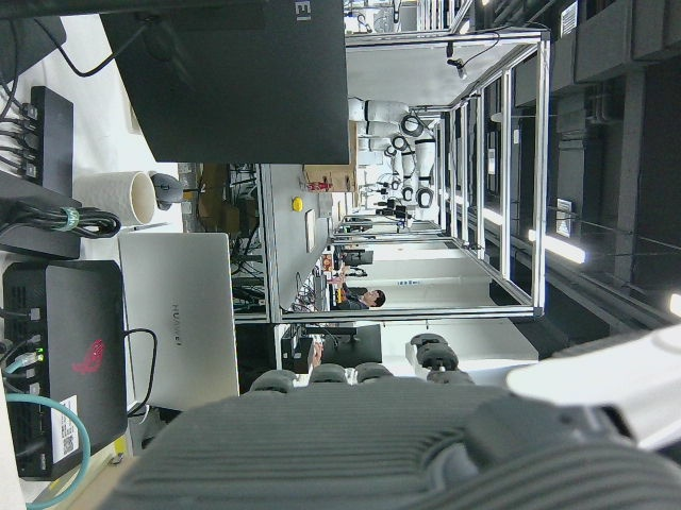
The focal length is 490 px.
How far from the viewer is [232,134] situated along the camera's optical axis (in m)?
0.792

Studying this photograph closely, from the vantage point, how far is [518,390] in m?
0.093

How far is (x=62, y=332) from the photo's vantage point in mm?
644

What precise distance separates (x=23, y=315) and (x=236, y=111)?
40.2 cm

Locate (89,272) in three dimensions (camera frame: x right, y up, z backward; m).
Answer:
(-0.356, -0.020, -0.696)

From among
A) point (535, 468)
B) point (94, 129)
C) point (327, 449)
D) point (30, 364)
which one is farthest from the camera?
point (94, 129)

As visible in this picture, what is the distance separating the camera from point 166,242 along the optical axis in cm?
81.4

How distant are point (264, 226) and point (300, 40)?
130.0 cm

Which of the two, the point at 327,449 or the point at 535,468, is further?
the point at 327,449

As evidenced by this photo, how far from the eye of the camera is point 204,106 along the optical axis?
2.454ft

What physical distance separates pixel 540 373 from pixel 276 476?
0.181 ft

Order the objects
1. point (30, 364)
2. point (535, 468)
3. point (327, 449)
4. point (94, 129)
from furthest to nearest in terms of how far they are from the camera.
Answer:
point (94, 129), point (30, 364), point (327, 449), point (535, 468)

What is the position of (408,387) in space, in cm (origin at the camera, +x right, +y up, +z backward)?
(1.4, -2.8, -10.6)

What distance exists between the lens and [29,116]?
2.080 feet

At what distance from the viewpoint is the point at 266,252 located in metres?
1.940

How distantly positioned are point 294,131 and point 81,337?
1.410ft

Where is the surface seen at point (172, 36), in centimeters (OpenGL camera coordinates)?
(-22.4, 29.5, -65.3)

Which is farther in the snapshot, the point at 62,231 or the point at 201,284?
the point at 201,284

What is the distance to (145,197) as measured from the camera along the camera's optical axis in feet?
2.403

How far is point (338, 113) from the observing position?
2.428 ft

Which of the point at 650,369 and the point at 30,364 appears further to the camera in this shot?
the point at 30,364

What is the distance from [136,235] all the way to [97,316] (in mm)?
165

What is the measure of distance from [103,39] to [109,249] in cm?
31.7
